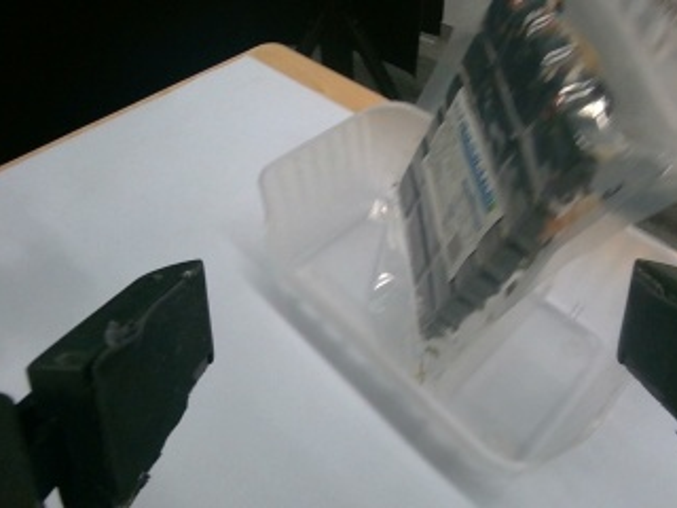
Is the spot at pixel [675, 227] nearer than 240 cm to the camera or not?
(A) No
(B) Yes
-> B
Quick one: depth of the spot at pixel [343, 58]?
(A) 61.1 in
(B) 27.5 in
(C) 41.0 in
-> A
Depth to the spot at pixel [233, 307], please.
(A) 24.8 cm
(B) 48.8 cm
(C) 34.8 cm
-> C
